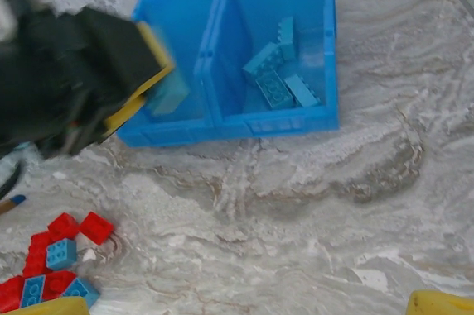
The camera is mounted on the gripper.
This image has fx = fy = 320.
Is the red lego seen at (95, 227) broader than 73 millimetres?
no
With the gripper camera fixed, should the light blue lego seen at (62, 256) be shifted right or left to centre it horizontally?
right
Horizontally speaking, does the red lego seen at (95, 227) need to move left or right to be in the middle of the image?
right
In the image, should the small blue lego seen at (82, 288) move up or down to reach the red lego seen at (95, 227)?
up
